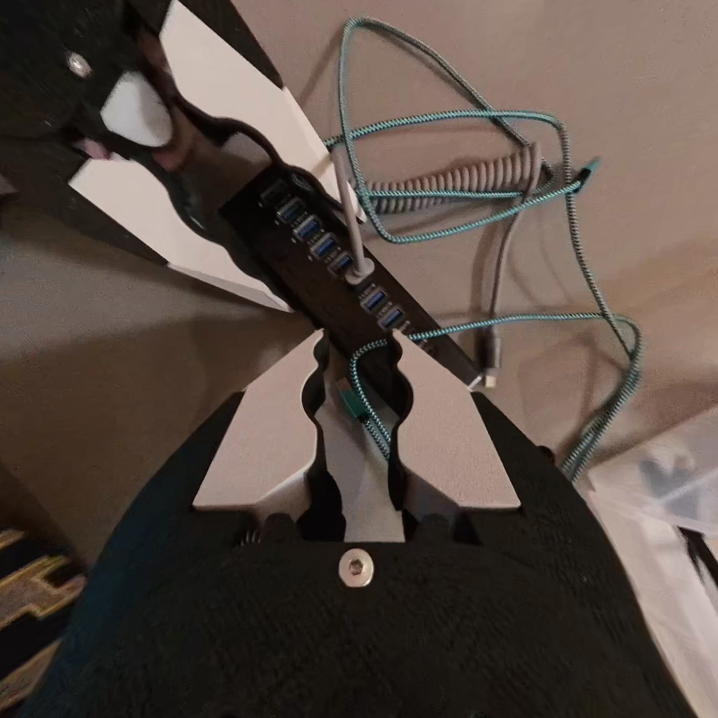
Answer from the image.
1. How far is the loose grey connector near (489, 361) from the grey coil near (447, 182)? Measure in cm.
11
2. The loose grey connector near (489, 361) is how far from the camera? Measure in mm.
180
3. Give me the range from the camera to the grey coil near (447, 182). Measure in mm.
181
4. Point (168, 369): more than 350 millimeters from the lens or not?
No.
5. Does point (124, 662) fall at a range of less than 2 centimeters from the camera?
No.
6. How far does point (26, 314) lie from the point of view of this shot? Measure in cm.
18
